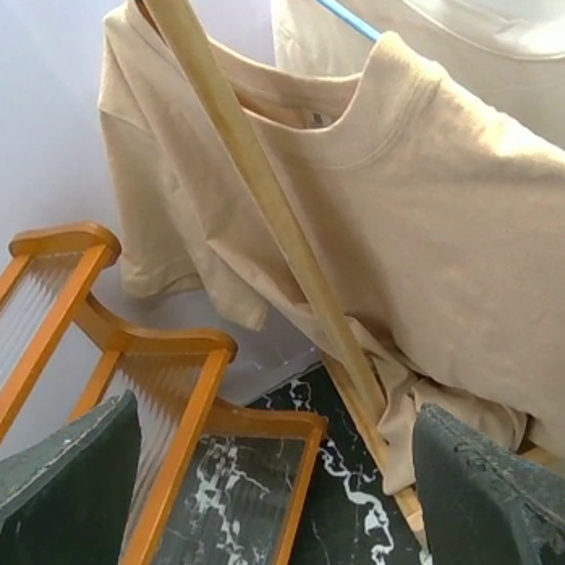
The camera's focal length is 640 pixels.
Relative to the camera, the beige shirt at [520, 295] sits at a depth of 30.3cm.
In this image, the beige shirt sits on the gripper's right.
